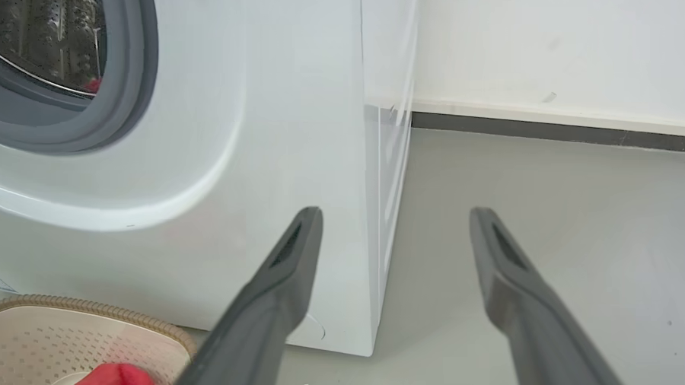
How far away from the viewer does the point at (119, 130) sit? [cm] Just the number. 32.2
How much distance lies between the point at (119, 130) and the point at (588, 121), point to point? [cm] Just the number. 86.1
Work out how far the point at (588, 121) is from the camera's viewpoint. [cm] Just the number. 77.0
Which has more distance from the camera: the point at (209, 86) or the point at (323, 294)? point at (323, 294)
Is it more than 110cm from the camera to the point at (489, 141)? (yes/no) No.
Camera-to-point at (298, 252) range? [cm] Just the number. 9.3
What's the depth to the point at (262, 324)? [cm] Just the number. 7.7
